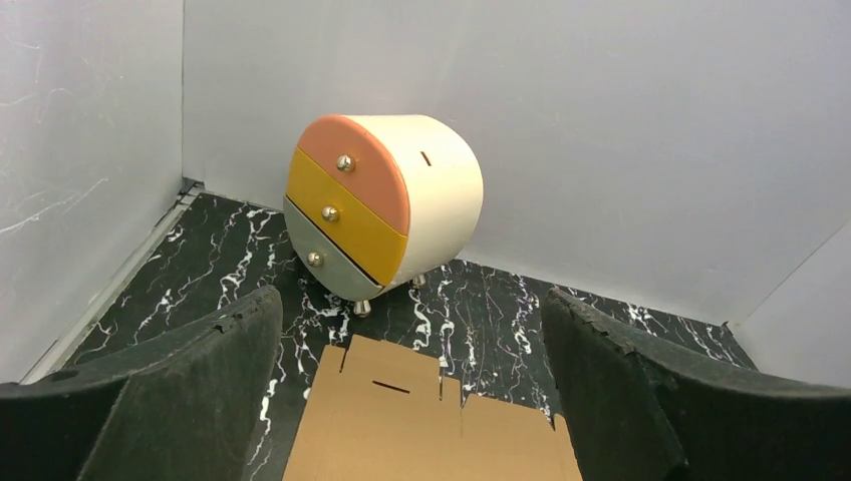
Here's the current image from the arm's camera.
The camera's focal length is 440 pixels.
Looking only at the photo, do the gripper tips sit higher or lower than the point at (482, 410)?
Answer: higher
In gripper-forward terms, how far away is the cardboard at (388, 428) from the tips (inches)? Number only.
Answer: 2.9
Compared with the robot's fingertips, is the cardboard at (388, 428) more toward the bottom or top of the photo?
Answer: bottom
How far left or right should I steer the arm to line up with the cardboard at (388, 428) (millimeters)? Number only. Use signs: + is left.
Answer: +31
